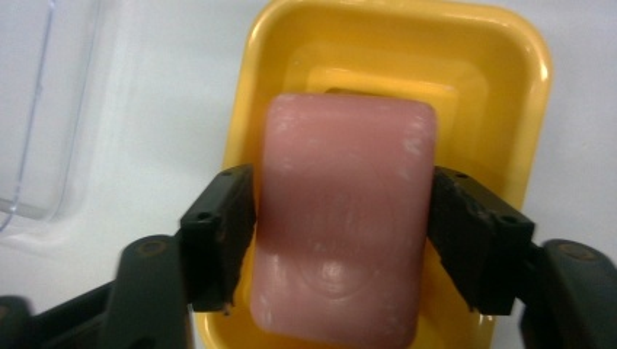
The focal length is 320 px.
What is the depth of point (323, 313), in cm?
7.9
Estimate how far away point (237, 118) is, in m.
0.104
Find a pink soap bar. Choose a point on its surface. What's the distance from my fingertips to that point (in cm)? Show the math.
Where the fingertips would meet: pixel (333, 192), depth ≈ 11.2 cm
Pink soap bar: pixel (349, 143), depth ≈ 7.6 cm
Ahead = object depth - fingertip depth = 7.6 - 11.2 = -3.6 cm
Right of the fingertips ≈ 0.1 cm
Down from the fingertips ≈ -1.4 cm
Total distance = sqrt(ahead^2 + right^2 + down^2) = sqrt((-3.6)^2 + 0.1^2 + (-1.4)^2) = 3.9 cm
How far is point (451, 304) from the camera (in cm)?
9.1
